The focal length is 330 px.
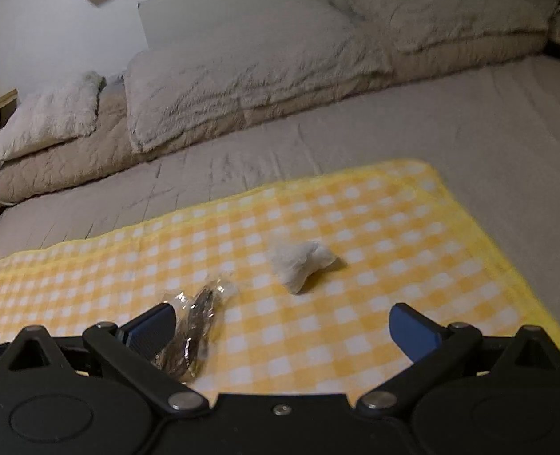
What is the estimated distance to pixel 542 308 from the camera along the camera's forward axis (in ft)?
0.850

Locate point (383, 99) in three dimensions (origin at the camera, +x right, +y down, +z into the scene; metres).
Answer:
(0.253, -0.313, 0.738)

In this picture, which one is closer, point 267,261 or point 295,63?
point 267,261

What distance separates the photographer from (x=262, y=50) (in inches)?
30.47

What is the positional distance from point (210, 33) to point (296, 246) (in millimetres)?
794

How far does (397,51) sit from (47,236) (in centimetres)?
97.8

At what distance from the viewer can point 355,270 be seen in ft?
1.223

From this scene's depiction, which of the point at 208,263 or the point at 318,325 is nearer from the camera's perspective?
the point at 318,325

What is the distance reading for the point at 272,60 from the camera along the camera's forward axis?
2.497ft

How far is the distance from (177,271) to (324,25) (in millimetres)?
754

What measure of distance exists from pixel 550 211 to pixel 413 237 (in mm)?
219

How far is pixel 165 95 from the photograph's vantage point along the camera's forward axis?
29.16 inches

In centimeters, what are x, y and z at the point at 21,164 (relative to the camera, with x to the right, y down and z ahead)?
(-74.0, -17.7, 71.6)

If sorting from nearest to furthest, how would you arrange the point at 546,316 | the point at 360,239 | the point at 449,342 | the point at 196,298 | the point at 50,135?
the point at 449,342, the point at 546,316, the point at 196,298, the point at 360,239, the point at 50,135

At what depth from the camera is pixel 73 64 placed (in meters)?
0.896

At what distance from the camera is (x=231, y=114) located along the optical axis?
0.756 meters

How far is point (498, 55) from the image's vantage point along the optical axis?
76.8 cm

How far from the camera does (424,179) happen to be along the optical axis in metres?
0.462

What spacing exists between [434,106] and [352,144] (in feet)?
0.826

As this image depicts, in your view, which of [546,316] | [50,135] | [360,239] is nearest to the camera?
[546,316]

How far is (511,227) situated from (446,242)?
10.1 cm

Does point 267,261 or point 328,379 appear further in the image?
point 267,261

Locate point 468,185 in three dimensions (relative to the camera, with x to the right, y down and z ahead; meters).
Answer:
(0.284, -0.063, 0.438)
